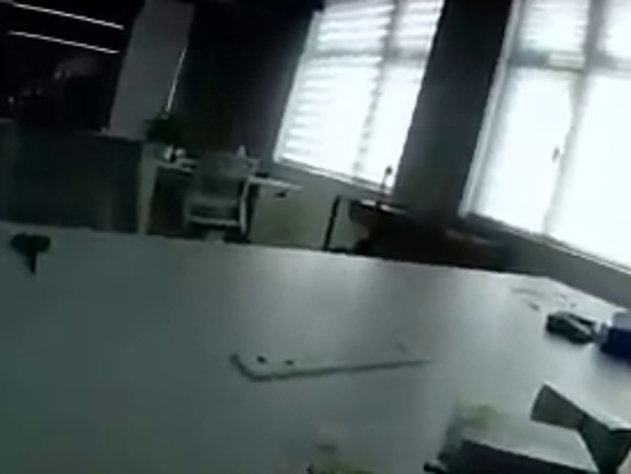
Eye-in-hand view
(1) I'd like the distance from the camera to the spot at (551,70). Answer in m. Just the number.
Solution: 2.624
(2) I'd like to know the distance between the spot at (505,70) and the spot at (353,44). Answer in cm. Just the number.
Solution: 173.7
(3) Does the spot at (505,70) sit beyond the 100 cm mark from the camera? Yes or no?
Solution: Yes.
